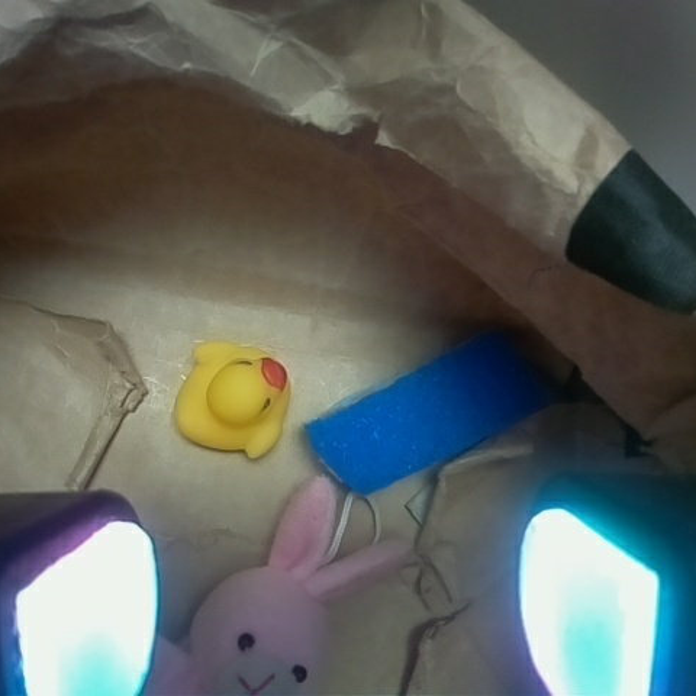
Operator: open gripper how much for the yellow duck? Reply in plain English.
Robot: The real width of the yellow duck is roughly 0.030 metres.
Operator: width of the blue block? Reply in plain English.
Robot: The span of the blue block from edge to edge is 0.027 metres.
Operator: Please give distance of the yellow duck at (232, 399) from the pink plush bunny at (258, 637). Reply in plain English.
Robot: The Euclidean distance from the yellow duck at (232, 399) to the pink plush bunny at (258, 637) measures 0.059 metres.
